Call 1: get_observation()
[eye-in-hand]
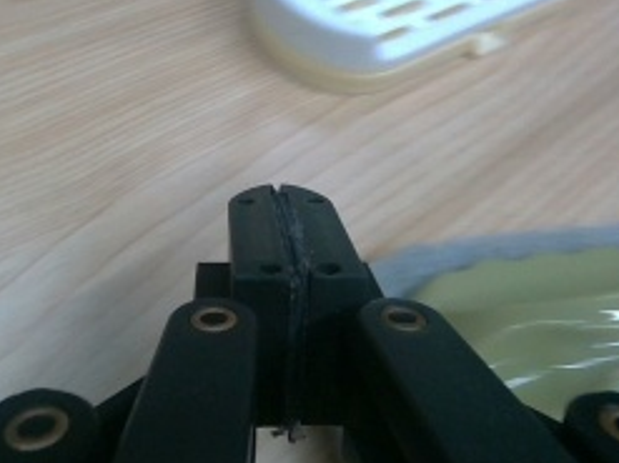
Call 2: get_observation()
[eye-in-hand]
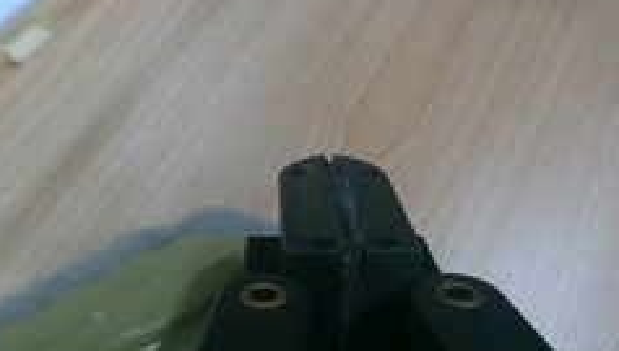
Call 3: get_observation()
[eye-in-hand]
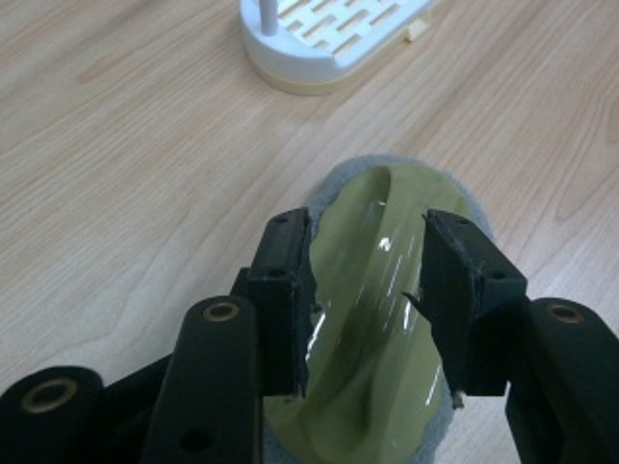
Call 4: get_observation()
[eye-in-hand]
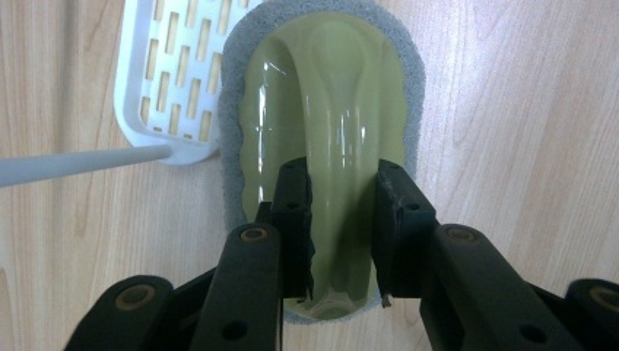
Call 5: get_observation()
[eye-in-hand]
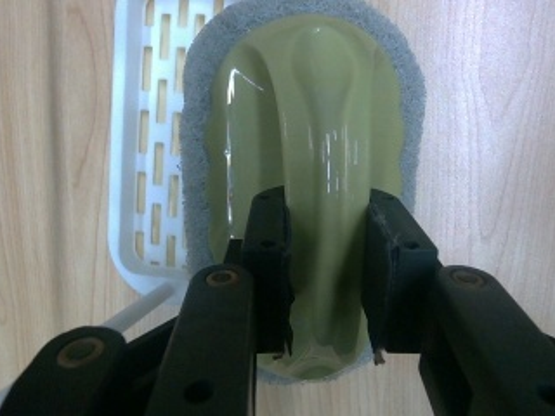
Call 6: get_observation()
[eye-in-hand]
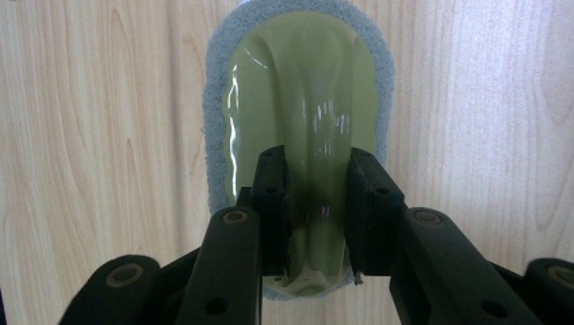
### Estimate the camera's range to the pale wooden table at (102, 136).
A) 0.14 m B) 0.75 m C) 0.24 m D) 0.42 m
C

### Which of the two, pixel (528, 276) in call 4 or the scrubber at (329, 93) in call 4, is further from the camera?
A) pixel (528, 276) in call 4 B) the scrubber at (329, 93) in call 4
A

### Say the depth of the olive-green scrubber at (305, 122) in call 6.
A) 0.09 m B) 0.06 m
A

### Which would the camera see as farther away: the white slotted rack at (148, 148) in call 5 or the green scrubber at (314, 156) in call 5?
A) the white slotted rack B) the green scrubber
A

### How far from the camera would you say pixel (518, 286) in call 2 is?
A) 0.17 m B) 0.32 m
A

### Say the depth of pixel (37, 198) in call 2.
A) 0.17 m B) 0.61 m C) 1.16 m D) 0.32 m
A

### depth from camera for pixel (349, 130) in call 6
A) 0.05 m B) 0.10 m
B

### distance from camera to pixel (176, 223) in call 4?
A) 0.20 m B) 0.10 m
A

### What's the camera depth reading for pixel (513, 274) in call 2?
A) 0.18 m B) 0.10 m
A

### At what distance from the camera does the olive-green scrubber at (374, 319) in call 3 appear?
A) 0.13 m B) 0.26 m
A

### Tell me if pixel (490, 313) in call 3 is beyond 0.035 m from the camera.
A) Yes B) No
A

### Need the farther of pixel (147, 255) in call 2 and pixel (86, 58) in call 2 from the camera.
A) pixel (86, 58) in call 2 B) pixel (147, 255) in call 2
A

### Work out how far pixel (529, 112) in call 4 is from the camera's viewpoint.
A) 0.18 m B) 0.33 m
A

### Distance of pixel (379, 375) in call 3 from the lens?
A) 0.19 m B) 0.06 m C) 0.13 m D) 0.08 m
C

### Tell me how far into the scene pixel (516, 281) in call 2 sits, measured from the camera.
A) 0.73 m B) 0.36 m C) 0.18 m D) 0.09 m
C

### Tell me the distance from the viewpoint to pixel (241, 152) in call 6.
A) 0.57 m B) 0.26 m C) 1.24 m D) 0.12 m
D

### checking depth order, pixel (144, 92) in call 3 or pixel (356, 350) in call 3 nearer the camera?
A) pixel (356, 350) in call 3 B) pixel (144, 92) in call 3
A

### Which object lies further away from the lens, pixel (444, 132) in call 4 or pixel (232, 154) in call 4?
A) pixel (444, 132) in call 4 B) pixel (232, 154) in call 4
A

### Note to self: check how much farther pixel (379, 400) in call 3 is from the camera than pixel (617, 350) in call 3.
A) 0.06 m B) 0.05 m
A

